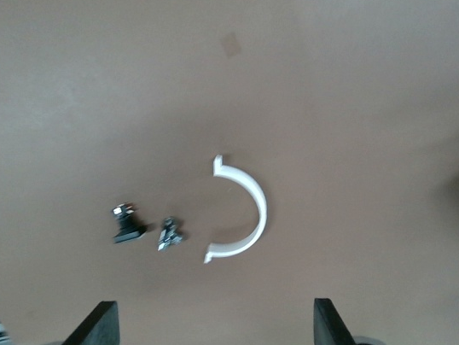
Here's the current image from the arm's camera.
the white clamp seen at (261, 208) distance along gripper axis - 38.0 cm
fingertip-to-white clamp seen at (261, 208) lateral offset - 4.7 cm right
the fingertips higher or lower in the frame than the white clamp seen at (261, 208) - lower
